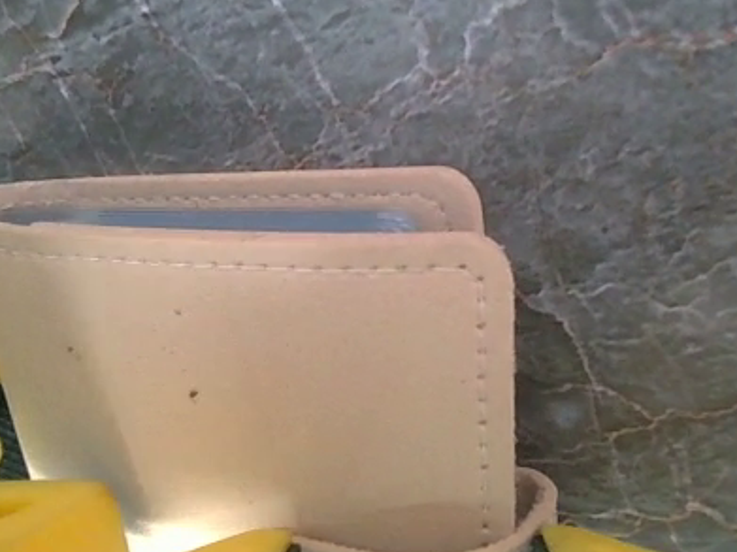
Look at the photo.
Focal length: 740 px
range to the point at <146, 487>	3.9 in
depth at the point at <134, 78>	3.9 in
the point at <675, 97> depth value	2.9 in
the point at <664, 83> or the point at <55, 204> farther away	the point at <55, 204>
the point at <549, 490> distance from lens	3.6 in
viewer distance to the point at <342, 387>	3.2 in
